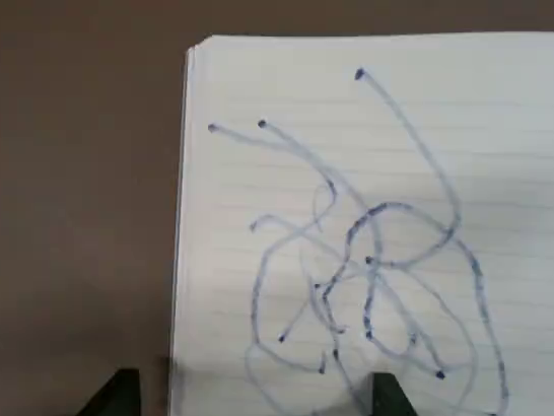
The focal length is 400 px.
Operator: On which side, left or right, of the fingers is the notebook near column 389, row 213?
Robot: Right
